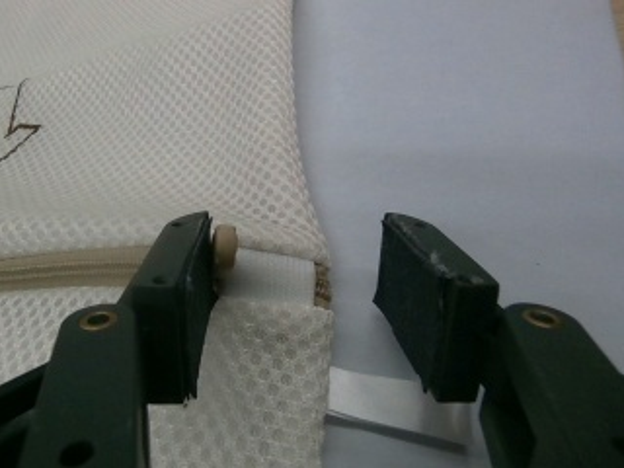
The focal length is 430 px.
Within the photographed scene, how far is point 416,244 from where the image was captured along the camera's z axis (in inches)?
3.35

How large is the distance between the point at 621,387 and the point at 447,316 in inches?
0.92

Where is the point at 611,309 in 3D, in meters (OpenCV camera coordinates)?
(0.076, 0.019, 0.116)

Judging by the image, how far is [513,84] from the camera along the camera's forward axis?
150 millimetres

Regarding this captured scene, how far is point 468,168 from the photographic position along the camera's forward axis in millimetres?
140

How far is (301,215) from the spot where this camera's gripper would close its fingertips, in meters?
0.017

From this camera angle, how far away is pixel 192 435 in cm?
9.5

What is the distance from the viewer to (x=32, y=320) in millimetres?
125

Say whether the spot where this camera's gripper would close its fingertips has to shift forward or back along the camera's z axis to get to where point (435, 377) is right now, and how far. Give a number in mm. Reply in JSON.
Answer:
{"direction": "back", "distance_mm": 36}

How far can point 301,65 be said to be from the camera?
181 millimetres

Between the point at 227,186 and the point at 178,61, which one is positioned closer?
the point at 227,186

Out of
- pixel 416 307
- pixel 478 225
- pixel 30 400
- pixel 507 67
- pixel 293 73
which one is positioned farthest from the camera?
pixel 293 73

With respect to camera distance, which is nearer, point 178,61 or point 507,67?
point 507,67

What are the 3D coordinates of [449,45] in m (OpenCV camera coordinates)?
(0.051, -0.071, 0.164)

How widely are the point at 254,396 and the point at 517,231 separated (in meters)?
0.088

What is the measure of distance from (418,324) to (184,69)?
152 mm

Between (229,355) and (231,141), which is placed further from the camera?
(231,141)

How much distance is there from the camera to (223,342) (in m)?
0.104

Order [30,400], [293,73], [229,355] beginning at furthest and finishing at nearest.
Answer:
[293,73]
[229,355]
[30,400]

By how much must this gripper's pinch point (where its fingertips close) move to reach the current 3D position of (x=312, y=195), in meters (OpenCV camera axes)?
(0.002, -0.019, 0.032)

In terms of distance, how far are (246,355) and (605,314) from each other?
0.092m

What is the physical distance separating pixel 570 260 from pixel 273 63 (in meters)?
0.124

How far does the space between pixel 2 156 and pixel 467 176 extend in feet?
0.636

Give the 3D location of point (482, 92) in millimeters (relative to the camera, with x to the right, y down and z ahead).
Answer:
(58, -49, 151)

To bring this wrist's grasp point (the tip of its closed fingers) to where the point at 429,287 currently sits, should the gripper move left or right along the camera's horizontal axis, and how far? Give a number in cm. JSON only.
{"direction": "right", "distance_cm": 2.2}

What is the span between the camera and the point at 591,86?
0.143 m

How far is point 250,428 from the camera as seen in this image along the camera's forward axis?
0.095 m
